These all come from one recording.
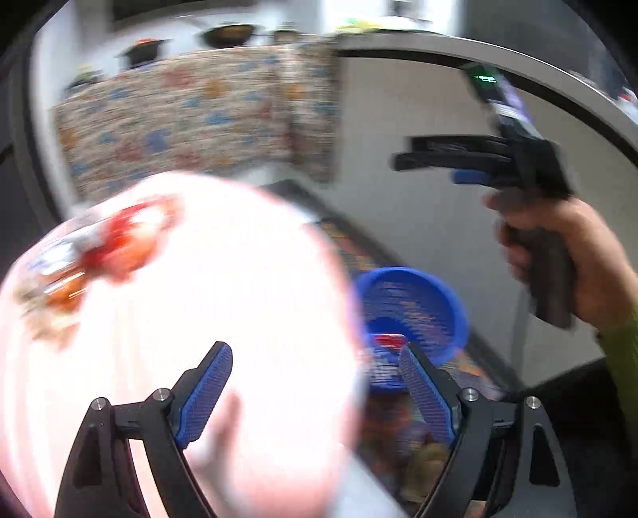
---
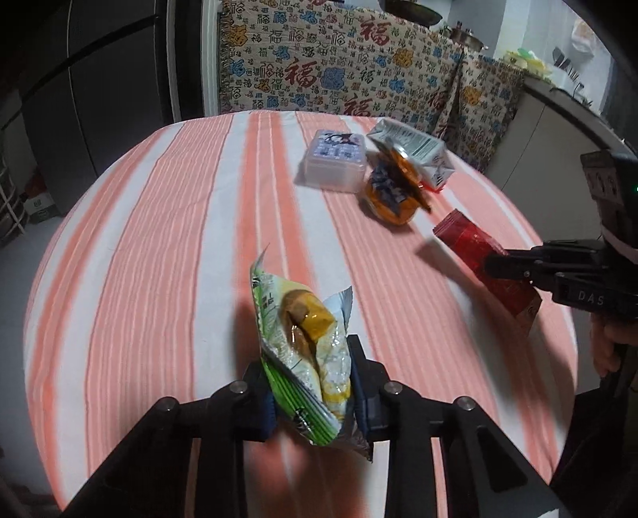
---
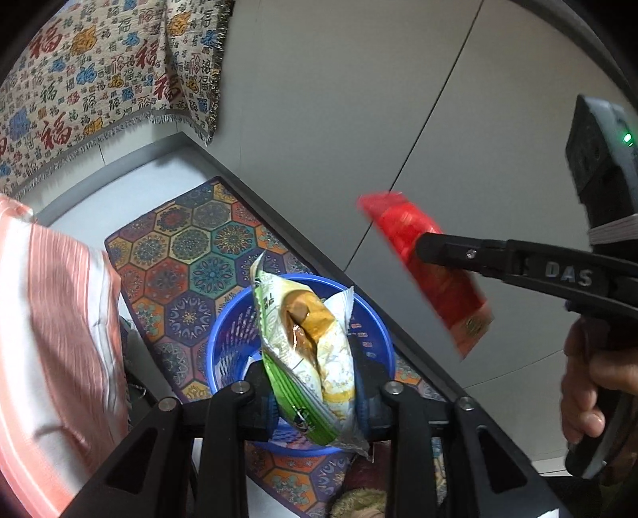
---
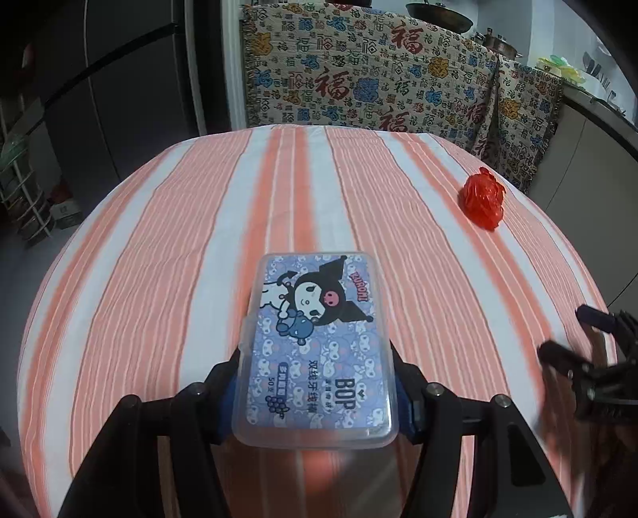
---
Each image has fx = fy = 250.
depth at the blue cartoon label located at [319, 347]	0.087 m
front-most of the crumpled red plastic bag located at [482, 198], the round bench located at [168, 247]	The round bench
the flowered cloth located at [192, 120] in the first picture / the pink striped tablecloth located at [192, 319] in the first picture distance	0.903 m
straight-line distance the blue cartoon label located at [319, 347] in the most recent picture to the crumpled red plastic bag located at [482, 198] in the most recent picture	0.223 m
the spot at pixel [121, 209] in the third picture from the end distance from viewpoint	0.170 m
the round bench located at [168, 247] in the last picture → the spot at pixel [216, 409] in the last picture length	0.129 m
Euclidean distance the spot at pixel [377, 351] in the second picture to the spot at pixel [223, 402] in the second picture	0.093 m
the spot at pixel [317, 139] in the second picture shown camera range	0.233 m
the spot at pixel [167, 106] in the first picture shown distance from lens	0.611 m
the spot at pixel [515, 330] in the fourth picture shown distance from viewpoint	0.119 m
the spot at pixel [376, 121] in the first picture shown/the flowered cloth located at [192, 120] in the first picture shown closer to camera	The spot at pixel [376, 121] in the first picture shown
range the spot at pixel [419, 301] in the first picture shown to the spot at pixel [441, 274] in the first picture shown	0.147 m
